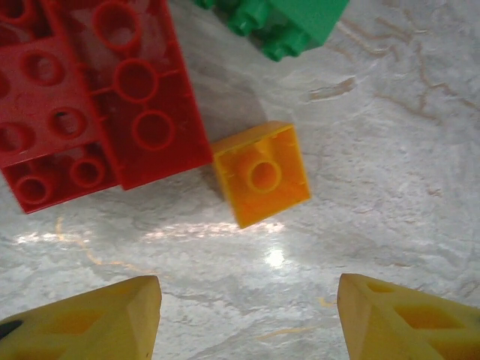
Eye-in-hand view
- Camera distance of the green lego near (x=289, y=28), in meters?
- Approx. 0.094m.
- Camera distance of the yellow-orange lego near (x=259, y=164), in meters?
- Approx. 0.114m.
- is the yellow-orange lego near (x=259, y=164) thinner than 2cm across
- No.
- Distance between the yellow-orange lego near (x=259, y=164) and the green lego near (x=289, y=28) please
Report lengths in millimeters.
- Approx. 48mm.
